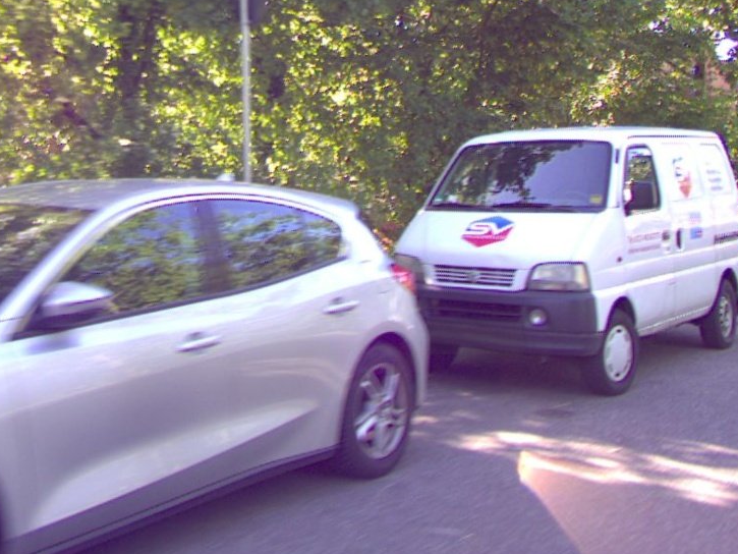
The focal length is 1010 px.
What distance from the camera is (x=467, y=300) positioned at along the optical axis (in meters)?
7.22

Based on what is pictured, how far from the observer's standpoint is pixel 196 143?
9031 millimetres

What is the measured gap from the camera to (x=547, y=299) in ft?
22.8

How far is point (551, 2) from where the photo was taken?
1180cm

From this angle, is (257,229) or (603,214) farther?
(603,214)

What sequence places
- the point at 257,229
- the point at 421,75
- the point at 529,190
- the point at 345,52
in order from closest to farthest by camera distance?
1. the point at 257,229
2. the point at 529,190
3. the point at 345,52
4. the point at 421,75

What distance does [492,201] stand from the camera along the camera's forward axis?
28.7 feet

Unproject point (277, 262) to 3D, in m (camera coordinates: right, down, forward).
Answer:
(-0.44, -0.06, 5.01)

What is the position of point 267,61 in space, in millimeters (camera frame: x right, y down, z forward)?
(-1117, -2341, 11439)

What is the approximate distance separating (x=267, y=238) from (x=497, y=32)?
8844mm

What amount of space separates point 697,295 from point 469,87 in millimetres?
5715

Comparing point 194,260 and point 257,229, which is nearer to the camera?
point 194,260

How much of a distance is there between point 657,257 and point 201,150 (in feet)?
12.8

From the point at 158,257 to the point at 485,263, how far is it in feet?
11.4

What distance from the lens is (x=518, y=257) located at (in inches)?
279

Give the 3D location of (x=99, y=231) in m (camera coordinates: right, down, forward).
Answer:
(-0.99, -0.15, 3.68)

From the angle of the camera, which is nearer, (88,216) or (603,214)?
(88,216)

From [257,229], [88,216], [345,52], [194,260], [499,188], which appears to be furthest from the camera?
[345,52]

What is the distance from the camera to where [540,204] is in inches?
292

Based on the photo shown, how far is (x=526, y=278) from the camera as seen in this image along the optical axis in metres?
7.03

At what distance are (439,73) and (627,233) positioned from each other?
20.6ft

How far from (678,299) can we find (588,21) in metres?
5.27

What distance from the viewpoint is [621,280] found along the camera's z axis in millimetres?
7257
